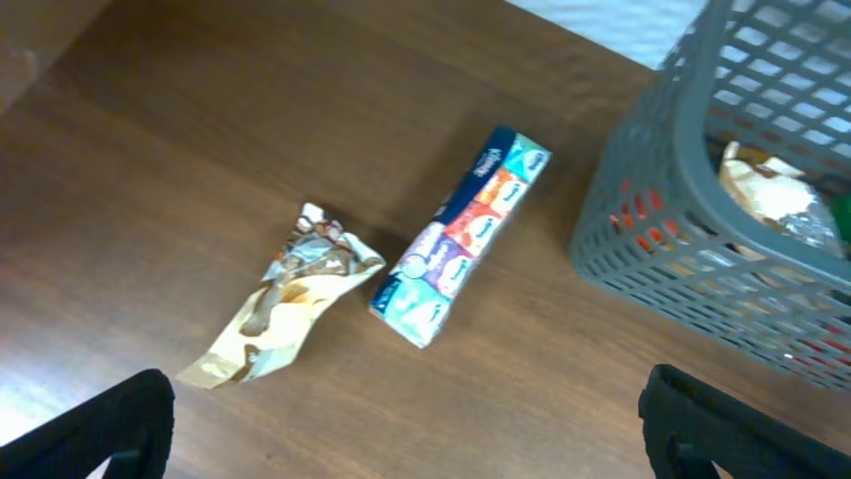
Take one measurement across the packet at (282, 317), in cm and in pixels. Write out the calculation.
True span ≈ 18.0 cm
Endpoints: (233, 384), (345, 233)
Span in pixels = √((345 - 233)² + (384 - 233)²) = 188 px
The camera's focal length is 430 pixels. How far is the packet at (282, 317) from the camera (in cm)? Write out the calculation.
Distance from the camera = focal length · true span / span in pixels = 430 · 18.0 / 188 = 41.2 cm
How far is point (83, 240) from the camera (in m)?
0.469
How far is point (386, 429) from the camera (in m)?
0.450
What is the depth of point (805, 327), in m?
0.350
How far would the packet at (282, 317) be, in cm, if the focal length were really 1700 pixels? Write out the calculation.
Distance from the camera = focal length · true span / span in pixels = 1700 · 18.0 / 188 = 162.8 cm
